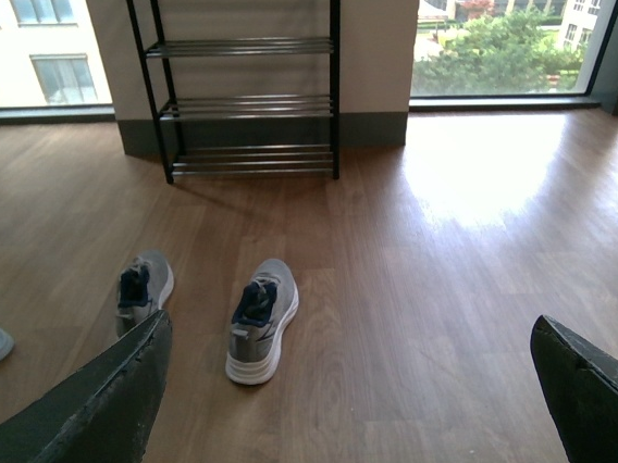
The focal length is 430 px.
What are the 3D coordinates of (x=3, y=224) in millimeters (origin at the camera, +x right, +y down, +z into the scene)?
(-776, -18, 1107)

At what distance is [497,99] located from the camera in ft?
5.75

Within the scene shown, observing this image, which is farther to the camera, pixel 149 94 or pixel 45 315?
pixel 149 94

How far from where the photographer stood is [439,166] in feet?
4.35

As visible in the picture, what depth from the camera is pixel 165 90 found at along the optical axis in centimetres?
132.8

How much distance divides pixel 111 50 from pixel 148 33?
5.59 inches

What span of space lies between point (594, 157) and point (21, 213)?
170.6 cm

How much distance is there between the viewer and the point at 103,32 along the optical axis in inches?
48.74

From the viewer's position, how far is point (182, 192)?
1.23 metres

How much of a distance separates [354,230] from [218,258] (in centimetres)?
32.4

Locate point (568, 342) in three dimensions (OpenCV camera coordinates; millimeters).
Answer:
(52, 23, 86)

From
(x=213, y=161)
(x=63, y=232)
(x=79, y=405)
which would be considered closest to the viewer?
(x=79, y=405)

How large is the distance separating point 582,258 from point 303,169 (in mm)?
789

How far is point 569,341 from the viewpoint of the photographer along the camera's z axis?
3.39 inches

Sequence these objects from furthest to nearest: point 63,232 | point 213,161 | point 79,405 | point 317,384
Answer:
point 213,161 → point 63,232 → point 317,384 → point 79,405

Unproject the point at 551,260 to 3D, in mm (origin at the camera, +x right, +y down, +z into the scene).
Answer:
(524, 62, 922)

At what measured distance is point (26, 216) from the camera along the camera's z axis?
1.14m

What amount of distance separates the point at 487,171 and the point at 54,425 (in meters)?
1.37

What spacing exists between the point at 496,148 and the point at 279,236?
2.807 feet

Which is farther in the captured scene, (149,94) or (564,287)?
(149,94)

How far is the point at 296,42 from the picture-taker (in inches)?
47.31

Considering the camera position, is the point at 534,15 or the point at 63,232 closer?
the point at 63,232

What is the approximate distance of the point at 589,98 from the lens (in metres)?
1.73
